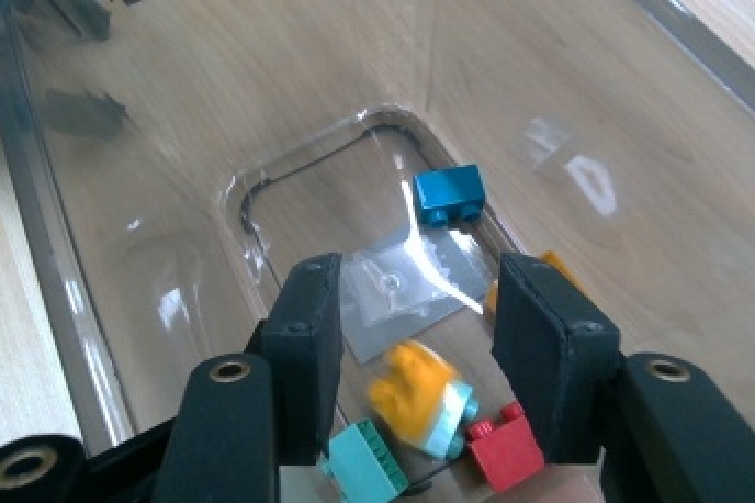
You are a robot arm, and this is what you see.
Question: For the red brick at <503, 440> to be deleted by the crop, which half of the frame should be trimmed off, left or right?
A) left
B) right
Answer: B

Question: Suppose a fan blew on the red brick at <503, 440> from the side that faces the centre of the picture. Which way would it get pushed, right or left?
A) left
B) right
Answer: B

